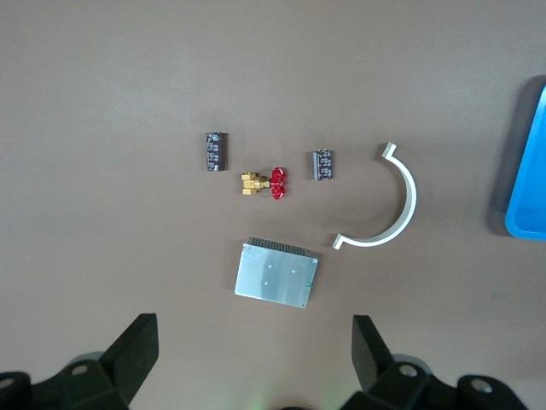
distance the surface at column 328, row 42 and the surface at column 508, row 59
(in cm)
28.1 cm

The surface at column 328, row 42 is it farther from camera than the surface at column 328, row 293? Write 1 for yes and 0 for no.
0

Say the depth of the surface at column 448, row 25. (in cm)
49.9 cm

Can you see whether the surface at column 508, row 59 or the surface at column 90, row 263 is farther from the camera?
The surface at column 90, row 263

